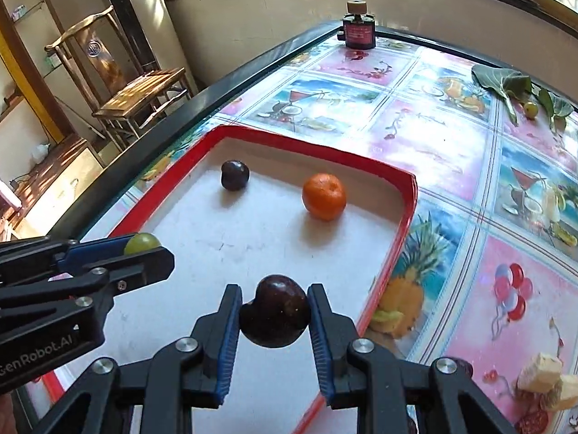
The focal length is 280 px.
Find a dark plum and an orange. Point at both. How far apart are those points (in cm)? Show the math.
Dark plum: at (274, 320), depth ≈ 9.9 cm
Orange: at (324, 195), depth ≈ 19.1 cm
Gap across the image ≈ 6.5 cm
Depth gap = 19.1 − 9.9 = 9.2 cm
Total distance = √(gap across the image² + depth gap²) = √(6.5² + 9.2²) = 11.3 cm
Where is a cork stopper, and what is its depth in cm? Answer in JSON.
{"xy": [357, 7], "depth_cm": 34.2}
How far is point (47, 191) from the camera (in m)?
1.17
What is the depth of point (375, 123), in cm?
27.3
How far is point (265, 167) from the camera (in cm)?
25.6
